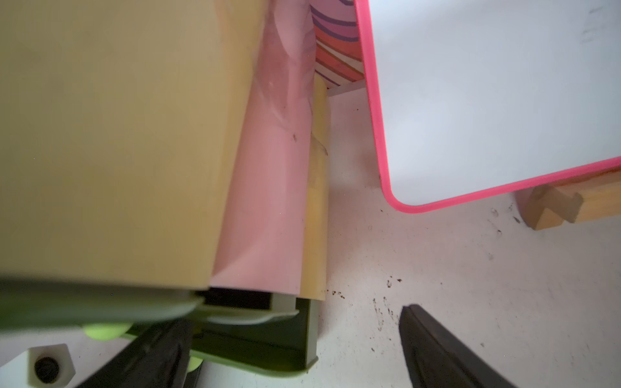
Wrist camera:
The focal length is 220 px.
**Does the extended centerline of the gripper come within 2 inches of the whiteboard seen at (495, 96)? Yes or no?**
no

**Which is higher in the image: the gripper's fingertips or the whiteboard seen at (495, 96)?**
The whiteboard seen at (495, 96) is higher in the image.

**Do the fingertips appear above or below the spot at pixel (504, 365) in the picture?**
The fingertips appear above the spot at pixel (504, 365) in the picture.

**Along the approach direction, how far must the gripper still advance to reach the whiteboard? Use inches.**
About 2.4 inches, forward only.

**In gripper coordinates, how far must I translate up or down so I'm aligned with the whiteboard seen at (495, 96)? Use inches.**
Move 3.1 inches up.

